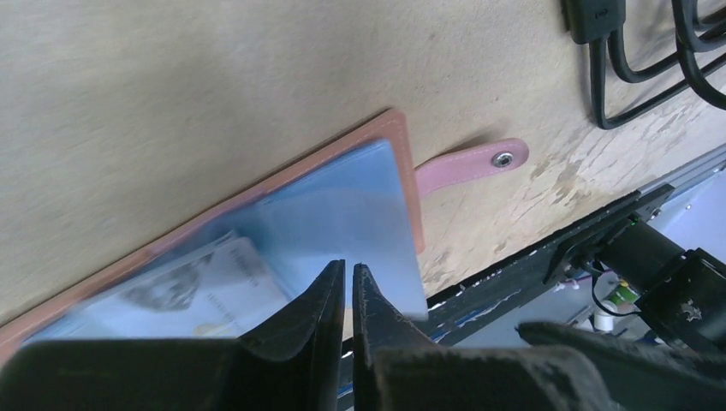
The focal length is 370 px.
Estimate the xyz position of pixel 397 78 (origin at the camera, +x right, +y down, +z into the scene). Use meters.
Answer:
(0.010, -0.046, 0.130)

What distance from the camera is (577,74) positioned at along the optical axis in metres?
0.189

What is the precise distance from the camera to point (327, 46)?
0.109m

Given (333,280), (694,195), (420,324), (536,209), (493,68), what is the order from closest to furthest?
(333,280)
(493,68)
(536,209)
(420,324)
(694,195)

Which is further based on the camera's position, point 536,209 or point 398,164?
point 536,209

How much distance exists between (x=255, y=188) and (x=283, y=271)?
0.047 metres

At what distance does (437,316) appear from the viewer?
31.6 cm

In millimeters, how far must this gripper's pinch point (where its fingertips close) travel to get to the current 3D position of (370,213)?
28

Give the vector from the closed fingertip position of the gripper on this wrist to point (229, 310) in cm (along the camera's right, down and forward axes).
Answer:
(-5.3, 2.0, 1.1)

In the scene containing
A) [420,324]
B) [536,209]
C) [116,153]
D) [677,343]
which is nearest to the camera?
[116,153]

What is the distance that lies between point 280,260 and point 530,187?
18.0 cm

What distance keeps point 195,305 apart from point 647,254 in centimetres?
42.8

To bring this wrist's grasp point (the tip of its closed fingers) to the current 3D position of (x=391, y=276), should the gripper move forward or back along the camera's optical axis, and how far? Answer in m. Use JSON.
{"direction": "forward", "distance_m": 0.055}

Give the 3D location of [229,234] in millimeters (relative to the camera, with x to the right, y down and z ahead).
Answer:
(-50, 9, 132)

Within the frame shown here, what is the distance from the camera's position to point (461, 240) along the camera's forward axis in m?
0.250

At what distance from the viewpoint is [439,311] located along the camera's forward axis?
1.027ft

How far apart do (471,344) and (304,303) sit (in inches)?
15.54

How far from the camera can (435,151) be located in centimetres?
17.0

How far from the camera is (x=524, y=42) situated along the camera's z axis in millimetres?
152

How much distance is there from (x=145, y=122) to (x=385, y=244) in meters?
0.117

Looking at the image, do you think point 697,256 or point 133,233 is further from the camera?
point 697,256

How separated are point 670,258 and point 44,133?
18.82 inches

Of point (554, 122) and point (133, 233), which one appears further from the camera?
point (554, 122)

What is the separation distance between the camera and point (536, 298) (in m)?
0.458

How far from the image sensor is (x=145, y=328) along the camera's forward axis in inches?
5.61

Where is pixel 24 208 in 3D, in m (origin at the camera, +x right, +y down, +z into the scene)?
(-0.090, 0.000, 0.095)

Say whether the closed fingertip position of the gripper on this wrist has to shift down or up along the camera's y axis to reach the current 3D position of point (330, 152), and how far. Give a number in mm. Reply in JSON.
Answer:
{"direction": "up", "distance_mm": 44}
